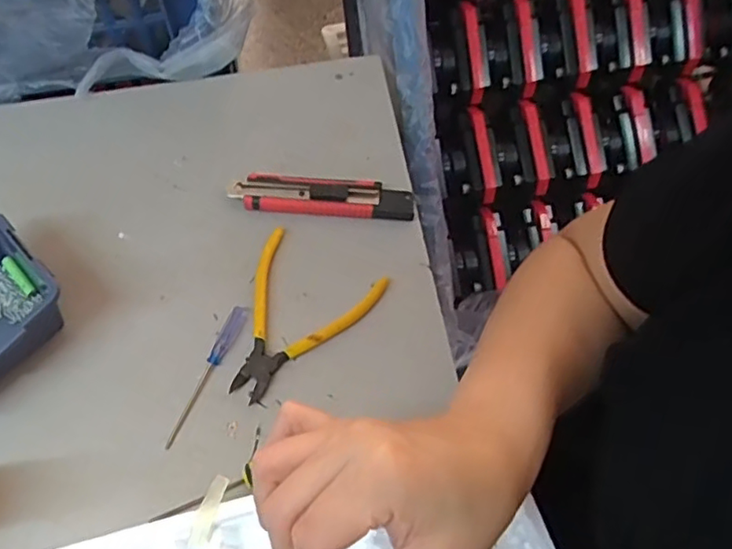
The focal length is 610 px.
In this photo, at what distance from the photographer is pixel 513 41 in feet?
3.06

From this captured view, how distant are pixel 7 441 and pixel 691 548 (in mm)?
473

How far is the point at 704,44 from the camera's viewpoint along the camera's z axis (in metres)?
0.94

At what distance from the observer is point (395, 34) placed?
63.5 cm

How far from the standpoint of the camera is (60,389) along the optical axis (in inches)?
18.55

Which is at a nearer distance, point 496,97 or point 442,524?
point 442,524

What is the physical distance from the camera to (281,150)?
59.6 centimetres

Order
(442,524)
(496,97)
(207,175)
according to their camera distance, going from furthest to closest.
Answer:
(496,97) → (207,175) → (442,524)

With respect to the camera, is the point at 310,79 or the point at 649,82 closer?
the point at 310,79

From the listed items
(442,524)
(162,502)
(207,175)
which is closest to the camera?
(442,524)

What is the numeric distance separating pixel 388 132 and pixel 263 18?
119.4 cm

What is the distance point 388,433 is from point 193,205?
36.1 cm

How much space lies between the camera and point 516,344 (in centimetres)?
36.6

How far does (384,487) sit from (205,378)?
0.876ft

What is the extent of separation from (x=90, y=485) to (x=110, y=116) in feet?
1.16

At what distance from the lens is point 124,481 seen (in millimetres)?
447

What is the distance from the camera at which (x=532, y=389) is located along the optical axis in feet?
1.10

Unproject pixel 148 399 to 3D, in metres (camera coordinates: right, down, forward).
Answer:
(-0.172, 0.099, 0.470)

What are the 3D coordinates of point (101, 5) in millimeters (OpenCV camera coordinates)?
(-263, -269, 581)

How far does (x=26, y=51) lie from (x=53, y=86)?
2.08 inches

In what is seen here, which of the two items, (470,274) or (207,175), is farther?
(470,274)

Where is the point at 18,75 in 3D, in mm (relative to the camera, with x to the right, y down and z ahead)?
(-365, -210, 603)

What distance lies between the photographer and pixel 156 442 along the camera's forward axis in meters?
0.46
